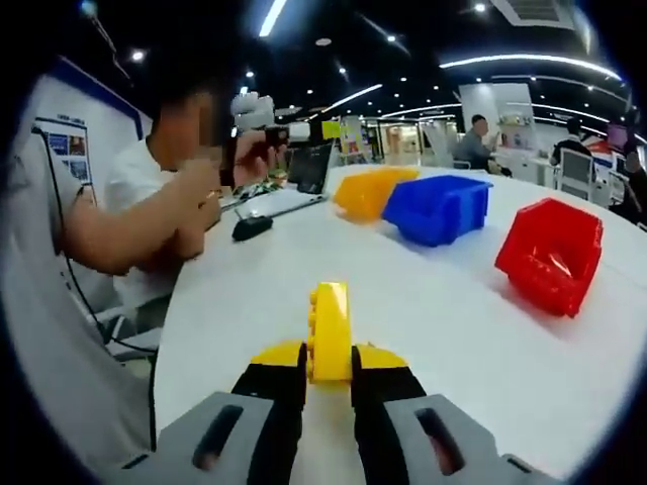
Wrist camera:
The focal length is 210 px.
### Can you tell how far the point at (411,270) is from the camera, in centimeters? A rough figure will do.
24 cm

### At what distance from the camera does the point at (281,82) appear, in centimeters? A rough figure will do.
328 cm

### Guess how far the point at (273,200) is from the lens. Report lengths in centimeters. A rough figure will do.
72 cm

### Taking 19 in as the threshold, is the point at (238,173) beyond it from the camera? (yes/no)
no

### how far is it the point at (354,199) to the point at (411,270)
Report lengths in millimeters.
219 mm

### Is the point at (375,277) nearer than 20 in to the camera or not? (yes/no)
yes

